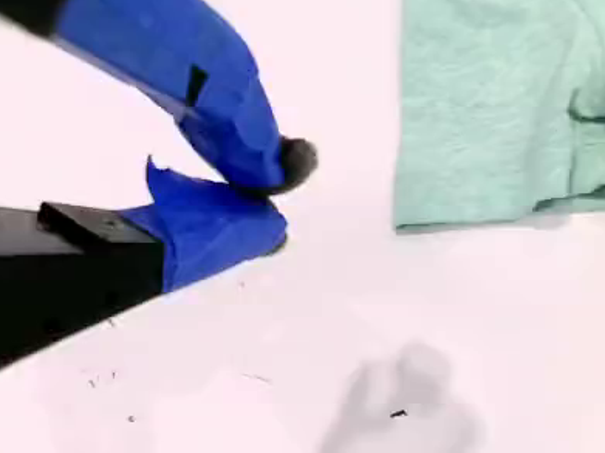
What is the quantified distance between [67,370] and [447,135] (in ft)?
0.55

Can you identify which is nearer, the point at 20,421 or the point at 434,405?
the point at 434,405

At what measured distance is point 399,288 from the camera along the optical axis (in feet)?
0.63

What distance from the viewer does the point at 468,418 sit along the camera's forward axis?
170 mm

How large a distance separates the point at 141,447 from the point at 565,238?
0.15 metres

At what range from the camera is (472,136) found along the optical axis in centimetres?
18.1

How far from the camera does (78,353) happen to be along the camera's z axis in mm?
251

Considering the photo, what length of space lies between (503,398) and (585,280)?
3.9 cm

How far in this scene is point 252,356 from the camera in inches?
8.30

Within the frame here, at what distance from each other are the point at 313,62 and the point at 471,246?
0.295 ft

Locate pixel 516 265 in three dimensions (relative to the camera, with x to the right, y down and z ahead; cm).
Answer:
(5.7, 1.1, 17.5)

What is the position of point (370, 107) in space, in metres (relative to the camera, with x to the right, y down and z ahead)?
(0.022, -0.041, 0.209)

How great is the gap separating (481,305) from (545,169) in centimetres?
4.3

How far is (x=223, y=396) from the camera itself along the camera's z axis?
21.2 cm

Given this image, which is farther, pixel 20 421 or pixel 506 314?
pixel 20 421

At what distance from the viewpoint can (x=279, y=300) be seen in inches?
8.32

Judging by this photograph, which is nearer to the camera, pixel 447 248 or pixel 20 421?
pixel 447 248

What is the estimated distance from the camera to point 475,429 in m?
0.17

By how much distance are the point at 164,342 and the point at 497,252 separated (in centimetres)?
11.8

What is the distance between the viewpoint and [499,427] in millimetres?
165

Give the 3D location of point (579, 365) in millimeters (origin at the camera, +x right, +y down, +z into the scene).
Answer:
(67, 37, 158)
